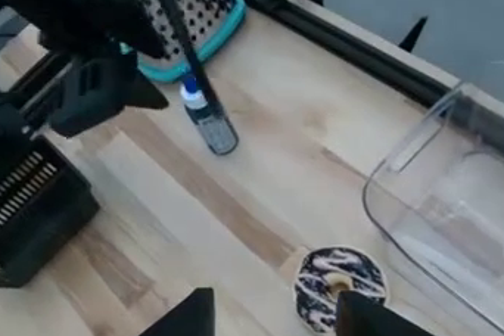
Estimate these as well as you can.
Measure the gap from the fingertips to the blue cap located at 190,84.
Answer: approx. 37.6 centimetres
